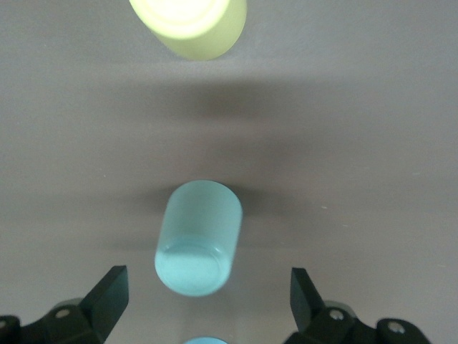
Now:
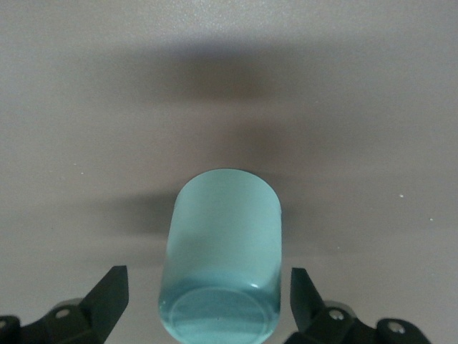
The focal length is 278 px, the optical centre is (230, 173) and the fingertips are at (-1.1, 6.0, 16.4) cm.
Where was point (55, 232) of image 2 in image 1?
[77, 218]
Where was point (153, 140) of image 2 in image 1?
[159, 152]
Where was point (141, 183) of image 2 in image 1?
[146, 183]
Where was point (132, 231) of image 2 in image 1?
[136, 219]
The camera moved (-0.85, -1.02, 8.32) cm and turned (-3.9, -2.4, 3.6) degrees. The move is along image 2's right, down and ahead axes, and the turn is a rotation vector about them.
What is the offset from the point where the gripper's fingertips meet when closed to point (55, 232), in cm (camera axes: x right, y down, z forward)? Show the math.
Match in image 1: (77, 218)
Lens distortion: small
Corrected for the turn = (77, 218) rotated by (3.9, 2.4, -3.6) degrees = (96, 207)
Parallax in x = 96 - 55 = 41 px
Pixels from centre = 96 - 230 = -134 px
Depth = (focal length * move right - pixels from centre * move ahead) / parallax = (278 * (-0.85) - (-134) * 8.32) / 41 = (-236.3 - (-1114.88)) / 41 = 878.58 / 41 = 21.4 cm
Right of the camera ≈ -13.7 cm
Down from the camera ≈ 4.6 cm
From the fingertips = (right, down, depth) - fingertips = (-13.7, 4.6, 21.4) - (-1.1, 6.0, 16.4) = (-12.6, -1.4, 5.0) cm
Between the fingers? no
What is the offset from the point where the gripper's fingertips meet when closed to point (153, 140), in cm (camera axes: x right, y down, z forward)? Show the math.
Match in image 1: (159, 152)
Lens distortion: small
Corrected for the turn = (159, 152) rotated by (3.9, 2.4, -3.6) degrees = (169, 137)
Parallax in x = 169 - 153 = 16 px
Pixels from centre = 169 - 230 = -61 px
Depth = (focal length * move right - pixels from centre * move ahead) / parallax = (278 * (-0.85) - (-61) * 8.32) / 16 = (-236.3 - (-507.52)) / 16 = 271.22 / 16 = 17.0 cm
Right of the camera = (x - centre x) * depth / focal length = (153 - 230) * 17.0 / 278 = -4.7 cm
Down from the camera = (y - centre y) * depth / focal length = (140 - 173) * 17.0 / 278 = -2.0 cm
From the fingertips = (right, down, depth) - fingertips = (-4.7, -2.0, 17.0) - (-1.1, 6.0, 16.4) = (-3.6, -8.0, 0.6) cm
Between the fingers? no
